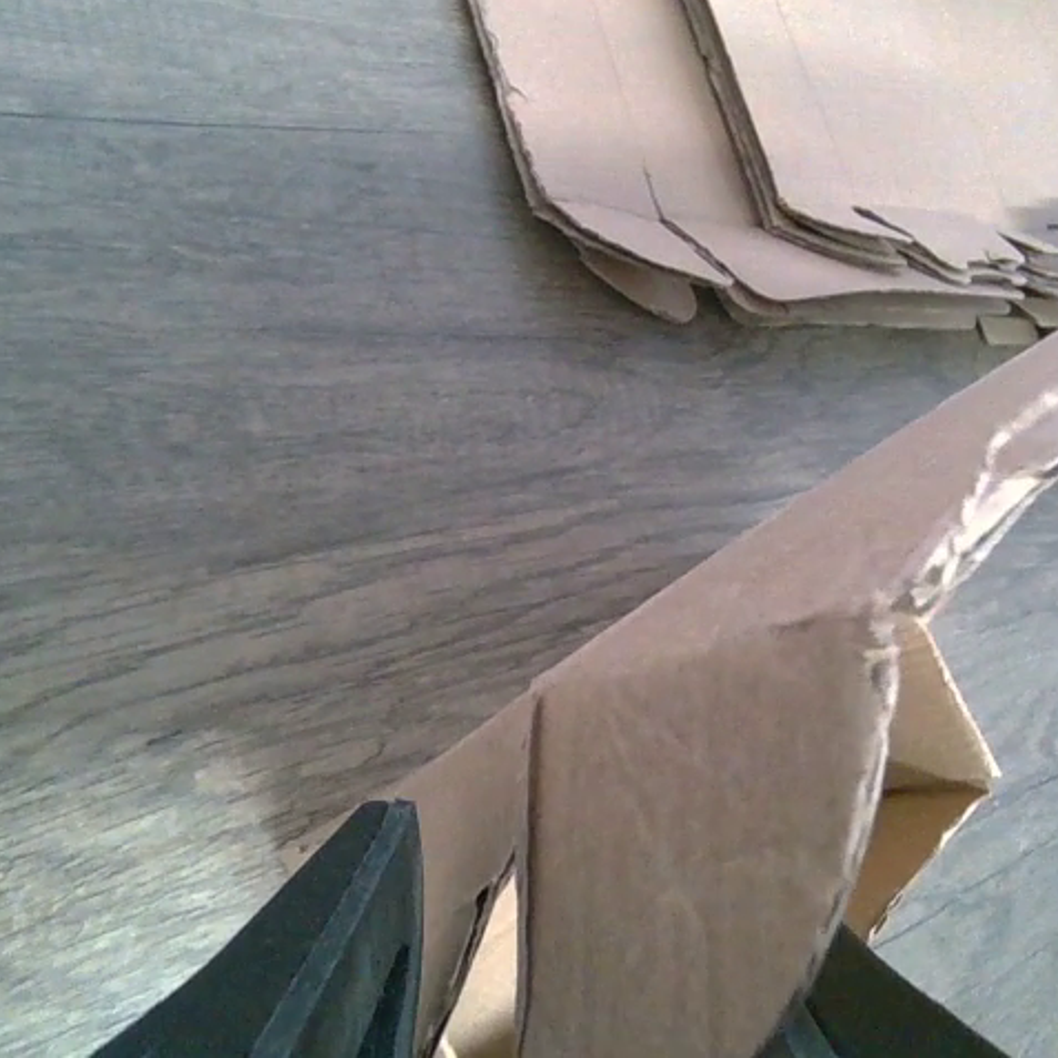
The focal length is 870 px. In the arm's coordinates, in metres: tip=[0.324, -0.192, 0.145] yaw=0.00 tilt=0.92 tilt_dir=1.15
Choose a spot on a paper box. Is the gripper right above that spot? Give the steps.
Paper box: pixel (673, 797)
Where the gripper would land: (542, 850)
Gap right in the image: about -0.004 m
Gap up in the image: about 0.003 m
Image right, in the arm's axes = (cos(yaw), sin(yaw)) = (cos(0.00), sin(0.00)) = (1.000, 0.000)
Image up, in the arm's axes = (-sin(yaw), cos(yaw)) = (0.000, 1.000)
Move = gap right * image right + gap up * image up = -0.004 * (1.000, 0.000) + 0.003 * (0.000, 1.000) = (-0.004, 0.003) m
New position = tip + move = (0.324, -0.192) + (-0.004, 0.003) = (0.320, -0.189) m
Length of the move = sqrt((-0.004)^2 + 0.003^2) = 0.005 m
Lined up (within 0.02 m)? 0.005 < 0.02, so yes
